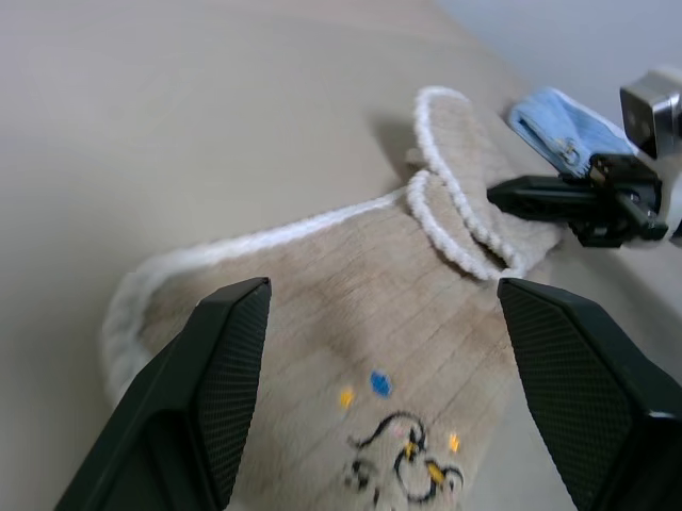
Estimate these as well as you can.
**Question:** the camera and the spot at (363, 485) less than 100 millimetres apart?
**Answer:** no

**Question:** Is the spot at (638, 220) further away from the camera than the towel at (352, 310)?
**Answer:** yes

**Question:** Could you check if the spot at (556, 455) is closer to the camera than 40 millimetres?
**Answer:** no

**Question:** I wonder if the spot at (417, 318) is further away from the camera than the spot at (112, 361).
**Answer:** yes

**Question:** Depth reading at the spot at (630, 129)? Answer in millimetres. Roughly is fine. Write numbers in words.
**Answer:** two hundred fifty-seven millimetres

